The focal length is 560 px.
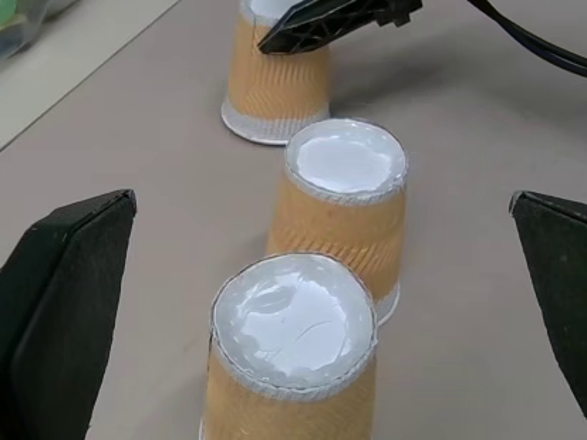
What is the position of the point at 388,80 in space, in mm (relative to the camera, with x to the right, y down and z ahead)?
(69, -103, 407)

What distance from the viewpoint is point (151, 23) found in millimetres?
461

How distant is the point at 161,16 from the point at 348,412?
401 mm

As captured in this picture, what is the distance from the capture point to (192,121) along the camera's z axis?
14.48 inches

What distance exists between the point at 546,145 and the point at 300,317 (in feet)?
0.852

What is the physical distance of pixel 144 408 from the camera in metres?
0.234

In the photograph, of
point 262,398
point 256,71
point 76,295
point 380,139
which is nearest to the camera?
point 76,295

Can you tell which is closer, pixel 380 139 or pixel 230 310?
pixel 230 310

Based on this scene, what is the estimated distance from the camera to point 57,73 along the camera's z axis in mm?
403

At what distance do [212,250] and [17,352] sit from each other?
0.232 metres

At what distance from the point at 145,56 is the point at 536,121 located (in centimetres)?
28.9

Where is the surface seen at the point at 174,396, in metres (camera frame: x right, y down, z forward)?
(-0.050, 0.073, 0.238)

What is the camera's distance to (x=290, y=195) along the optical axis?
231 millimetres

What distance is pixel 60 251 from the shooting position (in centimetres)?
7.3

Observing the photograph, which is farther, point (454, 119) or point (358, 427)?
point (454, 119)

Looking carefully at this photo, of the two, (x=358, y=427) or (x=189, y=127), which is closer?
(x=358, y=427)

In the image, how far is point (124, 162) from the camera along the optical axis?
338 mm

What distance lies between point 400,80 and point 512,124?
8.4 centimetres

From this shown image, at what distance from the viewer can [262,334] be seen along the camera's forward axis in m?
0.171

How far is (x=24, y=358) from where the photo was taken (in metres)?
0.062

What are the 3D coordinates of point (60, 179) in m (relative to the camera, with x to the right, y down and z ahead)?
(-0.138, -0.024, 0.326)

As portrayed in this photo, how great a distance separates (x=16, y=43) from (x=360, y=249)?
333 millimetres

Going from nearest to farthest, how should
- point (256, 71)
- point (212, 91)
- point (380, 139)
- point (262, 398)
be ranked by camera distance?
point (262, 398) → point (380, 139) → point (256, 71) → point (212, 91)
